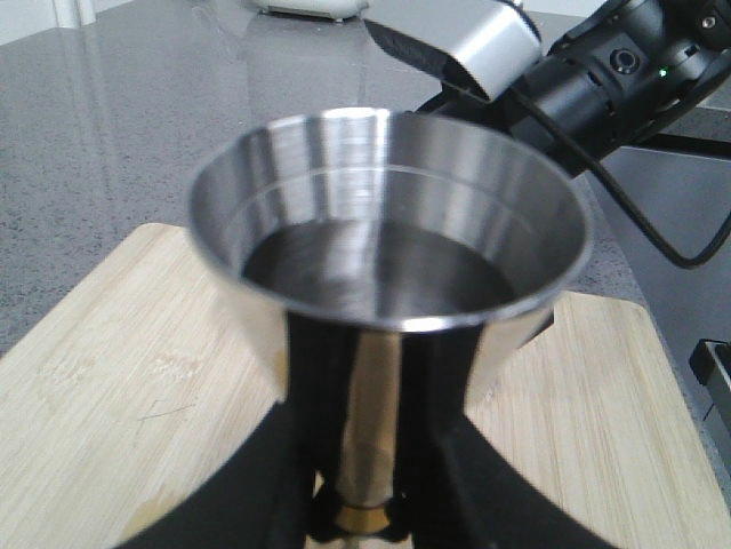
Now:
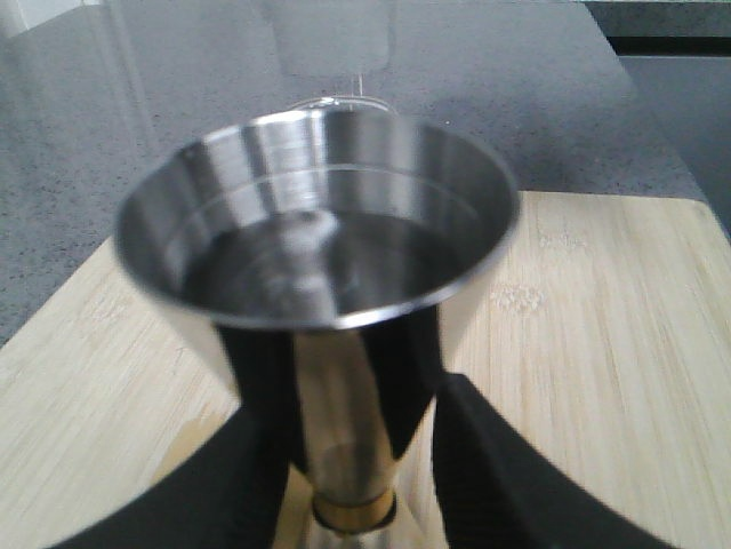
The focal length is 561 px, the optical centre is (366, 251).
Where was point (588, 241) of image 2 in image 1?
[539, 335]
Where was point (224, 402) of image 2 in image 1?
[183, 482]
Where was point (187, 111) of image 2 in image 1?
[159, 155]
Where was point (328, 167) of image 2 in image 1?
moved
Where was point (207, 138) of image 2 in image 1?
moved
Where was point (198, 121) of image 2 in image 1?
[169, 167]
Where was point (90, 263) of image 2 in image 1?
[53, 317]
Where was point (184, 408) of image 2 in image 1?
[143, 485]
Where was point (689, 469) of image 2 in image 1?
out of view
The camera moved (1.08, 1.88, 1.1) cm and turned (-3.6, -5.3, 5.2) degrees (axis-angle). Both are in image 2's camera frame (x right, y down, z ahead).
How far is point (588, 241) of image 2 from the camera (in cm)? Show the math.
Same point in image 1: (539, 335)
Lens distortion: small
Without the rotation = (539, 335) rotated by (3.6, 5.3, -5.2) degrees = (602, 283)
Shift in y = 283 - 241 = 42 px
Pixels from centre = 283 - 251 = 32 px
Depth = (focal length × move down - pixels from centre × move ahead) / shift = (561 × 1.88 - 32 × 1.1) / 42 = (1054.68 - 35.2) / 42 = 1019.48 / 42 = 24.3 cm
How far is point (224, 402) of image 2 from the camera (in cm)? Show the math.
Same point in image 1: (183, 482)
Lens distortion: small
Without the rotation = (183, 482) rotated by (3.6, 5.3, -5.2) degrees = (261, 449)
Shift in y = 449 - 402 = 47 px
Pixels from centre = 449 - 251 = 198 px
Depth = (focal length × move down - pixels from centre × move ahead) / shift = (561 × 1.88 - 198 × 1.1) / 47 = (1054.68 - 217.8) / 47 = 836.88 / 47 = 17.8 cm
